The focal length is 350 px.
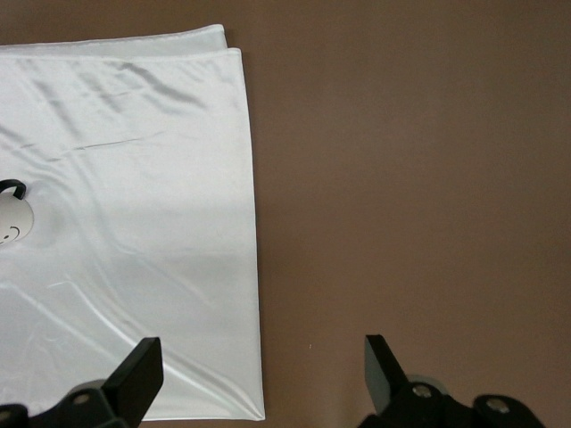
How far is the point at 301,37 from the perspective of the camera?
564mm

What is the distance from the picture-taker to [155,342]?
0.461 feet

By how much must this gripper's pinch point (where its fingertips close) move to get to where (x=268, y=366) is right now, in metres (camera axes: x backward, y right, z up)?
(-0.490, -0.026, -0.229)

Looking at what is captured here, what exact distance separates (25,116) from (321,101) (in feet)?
1.662

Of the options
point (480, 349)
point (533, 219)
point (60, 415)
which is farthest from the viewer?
point (480, 349)

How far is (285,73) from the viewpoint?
573mm

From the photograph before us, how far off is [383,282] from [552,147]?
368 mm

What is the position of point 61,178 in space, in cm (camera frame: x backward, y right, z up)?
(-60.1, -39.8, 6.5)

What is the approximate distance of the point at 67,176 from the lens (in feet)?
1.971

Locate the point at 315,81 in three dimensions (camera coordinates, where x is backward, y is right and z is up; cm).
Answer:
(-57.4, 4.6, 22.3)

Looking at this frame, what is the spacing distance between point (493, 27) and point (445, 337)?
54.2 centimetres

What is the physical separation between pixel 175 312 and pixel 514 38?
29.42 inches

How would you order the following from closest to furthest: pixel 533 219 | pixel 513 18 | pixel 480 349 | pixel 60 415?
pixel 60 415 → pixel 513 18 → pixel 533 219 → pixel 480 349

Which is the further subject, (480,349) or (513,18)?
(480,349)

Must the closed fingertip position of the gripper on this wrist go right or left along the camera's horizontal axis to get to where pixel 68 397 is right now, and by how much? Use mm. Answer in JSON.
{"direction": "left", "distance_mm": 56}

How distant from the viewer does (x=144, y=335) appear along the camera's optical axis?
643mm

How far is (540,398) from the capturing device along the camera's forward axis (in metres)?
0.653

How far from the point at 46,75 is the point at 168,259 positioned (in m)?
0.370

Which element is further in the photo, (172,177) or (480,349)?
(480,349)

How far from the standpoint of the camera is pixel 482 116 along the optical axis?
577 mm

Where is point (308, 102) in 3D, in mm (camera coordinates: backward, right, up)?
(-579, 35, 191)

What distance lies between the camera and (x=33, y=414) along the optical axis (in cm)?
67.3

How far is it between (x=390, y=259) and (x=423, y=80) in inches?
12.16

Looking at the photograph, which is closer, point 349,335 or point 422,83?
point 422,83

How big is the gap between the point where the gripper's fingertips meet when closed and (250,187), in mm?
453

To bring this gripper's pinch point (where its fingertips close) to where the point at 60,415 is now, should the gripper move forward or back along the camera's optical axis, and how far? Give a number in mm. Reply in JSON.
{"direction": "back", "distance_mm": 66}

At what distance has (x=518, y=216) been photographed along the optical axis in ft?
1.973
